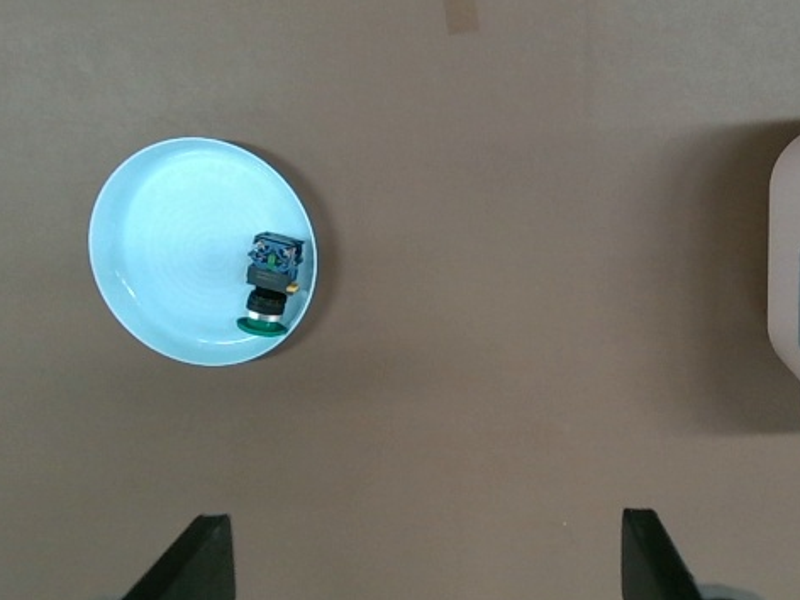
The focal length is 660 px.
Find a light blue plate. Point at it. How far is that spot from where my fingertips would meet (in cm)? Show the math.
Where the fingertips would meet: at (431, 523), depth ≈ 16.4 cm
Light blue plate: at (180, 212), depth ≈ 53.2 cm
Forward = object depth − fingertip depth = 53.2 − 16.4 = 36.8 cm
Right of the fingertips ≈ -22.8 cm
Down from the fingertips ≈ -11.3 cm
Straight-line distance = √(forward² + right² + down²) = √(36.8² + (-22.8)² + (-11.3)²) = 44.7 cm
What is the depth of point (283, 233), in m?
0.529
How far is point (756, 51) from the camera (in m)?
0.486
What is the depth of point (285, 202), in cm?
52.3
